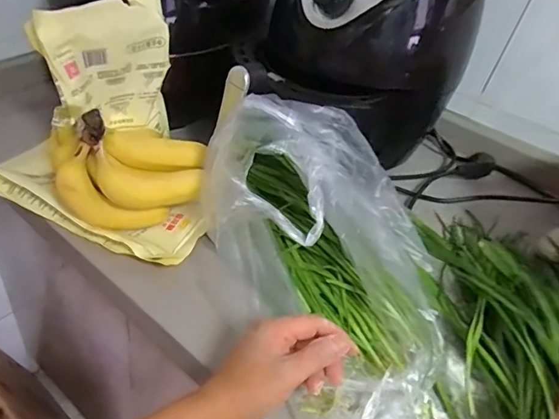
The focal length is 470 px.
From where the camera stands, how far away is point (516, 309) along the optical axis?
49.9cm

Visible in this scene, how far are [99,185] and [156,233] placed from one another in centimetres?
10.1

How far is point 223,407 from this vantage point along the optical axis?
347 mm

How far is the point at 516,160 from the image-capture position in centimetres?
78.2

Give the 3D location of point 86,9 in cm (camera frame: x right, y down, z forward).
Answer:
(-21.2, -21.9, 50.6)

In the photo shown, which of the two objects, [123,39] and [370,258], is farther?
[123,39]

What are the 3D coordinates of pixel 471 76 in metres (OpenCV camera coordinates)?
(0.277, -0.192, 0.767)

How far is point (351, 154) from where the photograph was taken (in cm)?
53.9

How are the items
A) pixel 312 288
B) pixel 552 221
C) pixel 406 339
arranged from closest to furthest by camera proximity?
1. pixel 406 339
2. pixel 312 288
3. pixel 552 221

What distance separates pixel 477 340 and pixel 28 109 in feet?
2.371

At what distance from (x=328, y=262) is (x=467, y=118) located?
0.413m

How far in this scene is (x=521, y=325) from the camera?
0.485m

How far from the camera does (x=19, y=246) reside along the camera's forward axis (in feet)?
2.935

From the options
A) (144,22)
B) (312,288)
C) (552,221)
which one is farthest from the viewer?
(552,221)

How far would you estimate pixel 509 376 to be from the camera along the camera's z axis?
453 millimetres

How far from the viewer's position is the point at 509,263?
559 mm

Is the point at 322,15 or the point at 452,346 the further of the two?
the point at 322,15

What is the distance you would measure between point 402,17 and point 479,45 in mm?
208

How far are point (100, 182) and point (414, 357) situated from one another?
0.352 m

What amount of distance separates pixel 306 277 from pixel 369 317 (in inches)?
2.95

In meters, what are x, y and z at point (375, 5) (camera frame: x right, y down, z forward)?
(0.102, -0.224, 0.566)

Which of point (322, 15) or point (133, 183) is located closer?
point (133, 183)

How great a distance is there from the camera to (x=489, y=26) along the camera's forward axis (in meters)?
0.741
